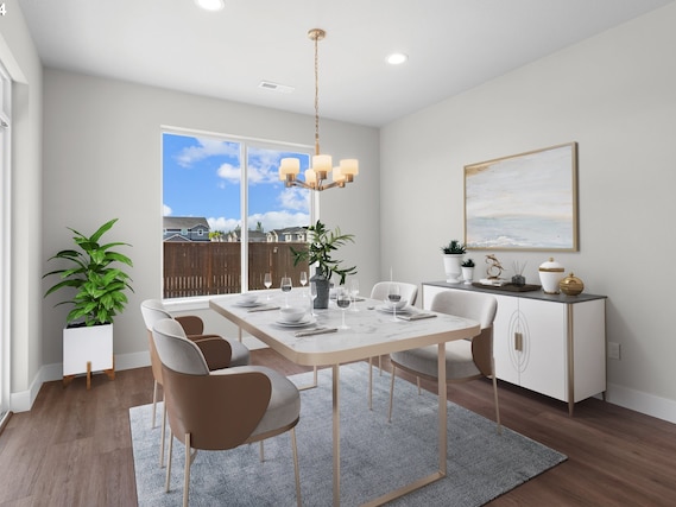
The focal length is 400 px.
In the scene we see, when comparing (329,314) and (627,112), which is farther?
(627,112)

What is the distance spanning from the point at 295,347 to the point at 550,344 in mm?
2108

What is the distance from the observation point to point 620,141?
292 cm

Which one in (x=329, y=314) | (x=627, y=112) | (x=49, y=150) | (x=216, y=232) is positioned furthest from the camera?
(x=216, y=232)

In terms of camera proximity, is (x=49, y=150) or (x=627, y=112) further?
(x=49, y=150)

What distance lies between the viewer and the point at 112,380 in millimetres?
3473

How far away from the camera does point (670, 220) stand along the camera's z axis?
8.78 ft

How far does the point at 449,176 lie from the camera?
4.29m

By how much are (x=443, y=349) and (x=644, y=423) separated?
175 centimetres

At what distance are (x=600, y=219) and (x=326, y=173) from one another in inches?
82.9

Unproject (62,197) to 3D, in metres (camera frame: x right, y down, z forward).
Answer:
(-2.48, -0.50, 3.55)

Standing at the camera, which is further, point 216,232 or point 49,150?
point 216,232

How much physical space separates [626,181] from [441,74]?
1778mm

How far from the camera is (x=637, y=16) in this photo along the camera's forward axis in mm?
2793

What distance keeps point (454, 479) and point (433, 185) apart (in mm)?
3164

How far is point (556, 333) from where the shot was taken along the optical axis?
283cm

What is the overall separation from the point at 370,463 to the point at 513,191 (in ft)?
8.70

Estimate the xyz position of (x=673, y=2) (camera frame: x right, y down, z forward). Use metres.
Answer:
(2.19, -1.64, 2.64)

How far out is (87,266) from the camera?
11.5 feet

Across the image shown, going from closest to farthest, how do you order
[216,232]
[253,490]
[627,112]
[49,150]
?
1. [253,490]
2. [627,112]
3. [49,150]
4. [216,232]

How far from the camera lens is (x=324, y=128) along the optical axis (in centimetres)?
497

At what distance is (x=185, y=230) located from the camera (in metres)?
4.26

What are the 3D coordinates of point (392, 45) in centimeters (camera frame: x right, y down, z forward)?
(43, -164, 315)
